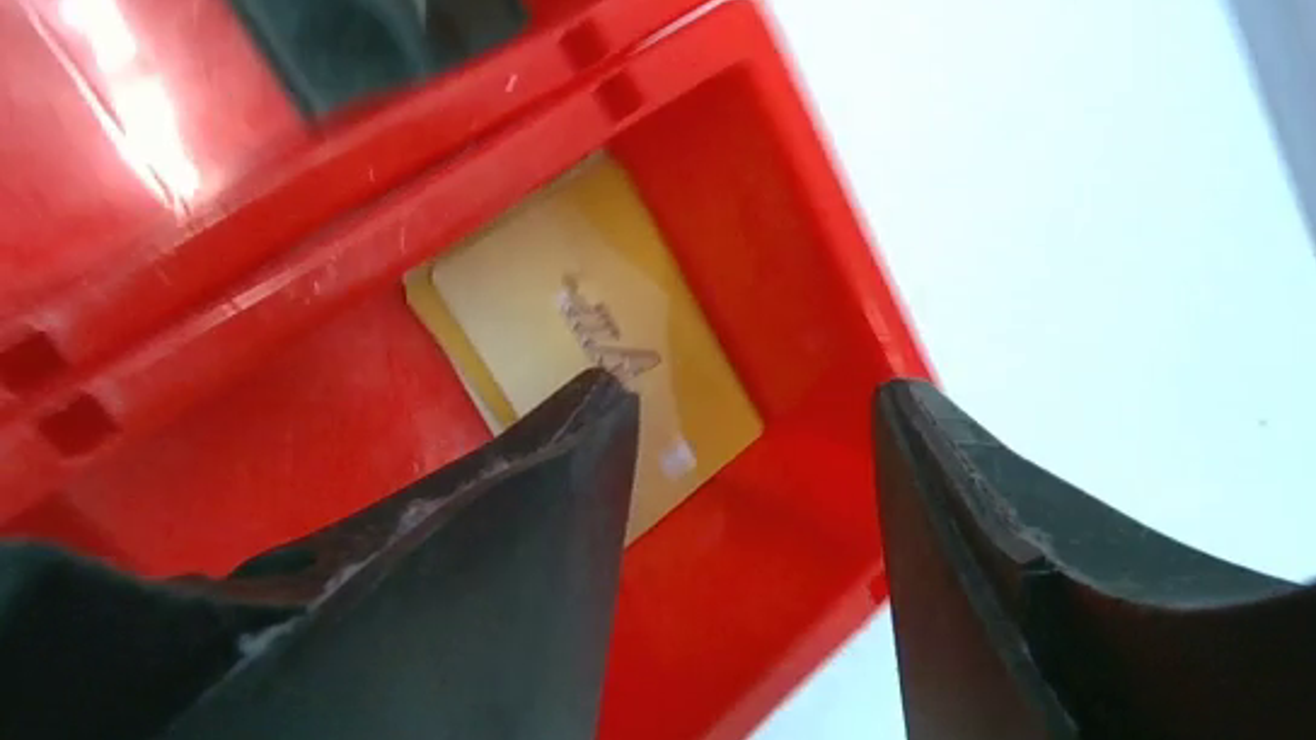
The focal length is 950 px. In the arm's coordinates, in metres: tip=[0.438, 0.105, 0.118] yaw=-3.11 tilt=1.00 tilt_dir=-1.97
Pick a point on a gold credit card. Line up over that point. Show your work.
Gold credit card: at (567, 286)
Spot straight below the gripper: (551, 355)
Error right in the picture ≈ 0.004 m
Error up in the picture ≈ 0.017 m
Picture right, in the arm's axes = (cos(yaw), sin(yaw)) = (cos(-3.11), sin(-3.11)) = (-1.000, -0.032)
Picture up, in the arm's axes = (-sin(yaw), cos(yaw)) = (0.032, -1.000)
Move = error right * picture right + error up * picture up = 0.004 * (-1.000, -0.032) + 0.017 * (0.032, -1.000) = (-0.003, -0.017) m
Goal = tip + move = (0.438, 0.105) + (-0.003, -0.017) = (0.435, 0.088) m
Length of the move = sqrt((-0.003)^2 + (-0.017)^2) = 0.017 m
Already lined up (within 0.02 m)? 0.017 < 0.02, so yes
